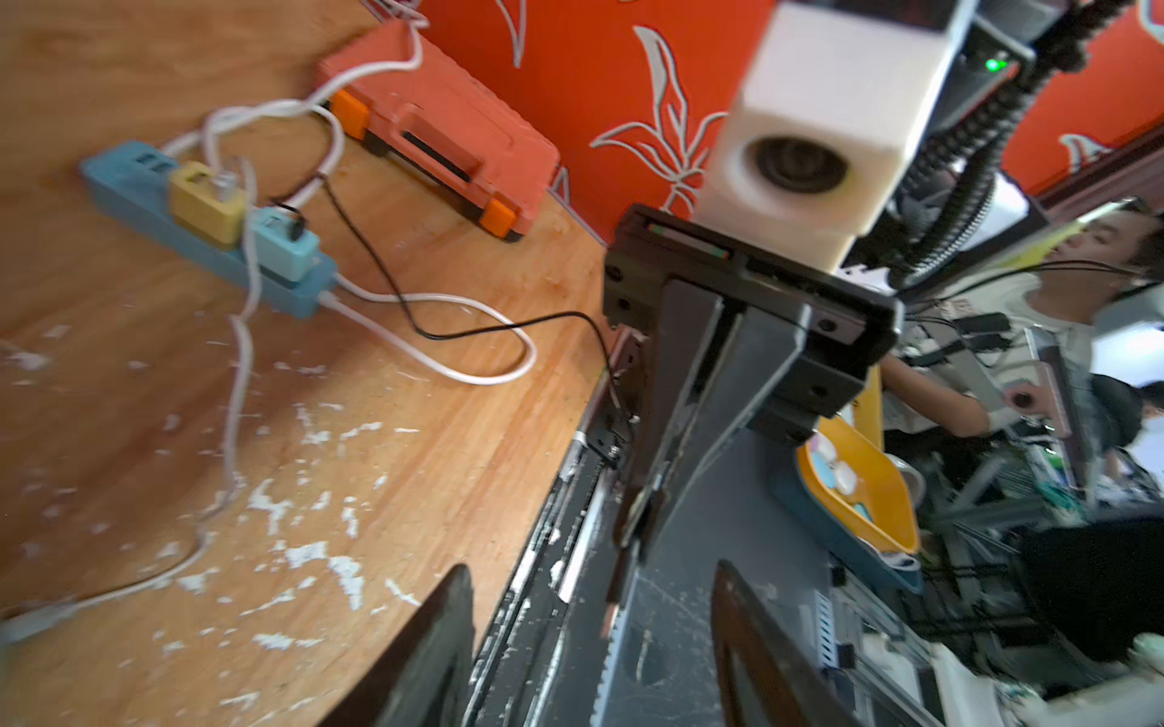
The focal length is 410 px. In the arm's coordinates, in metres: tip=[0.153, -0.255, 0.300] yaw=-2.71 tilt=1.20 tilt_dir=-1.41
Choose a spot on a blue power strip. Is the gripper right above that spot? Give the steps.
Blue power strip: at (127, 172)
Spot straight below the gripper: (353, 646)
Gap right in the picture ≈ -0.246 m
Gap up in the picture ≈ 0.262 m
Picture right, in the arm's axes = (cos(yaw), sin(yaw)) = (cos(-2.71), sin(-2.71)) = (-0.908, -0.418)
Picture up, in the arm's axes = (-sin(yaw), cos(yaw)) = (0.418, -0.908)
Move = gap right × picture right + gap up × picture up = -0.246 × (-0.908, -0.418) + 0.262 × (0.418, -0.908) = (0.333, -0.135) m
Target = tip + move = (0.153, -0.255) + (0.333, -0.135) = (0.486, -0.390) m
Length of the move = √(0.333² + (-0.135)²) = 0.359 m
Lined up (within 0.02 m)? 0.359 ≥ 0.02, so no
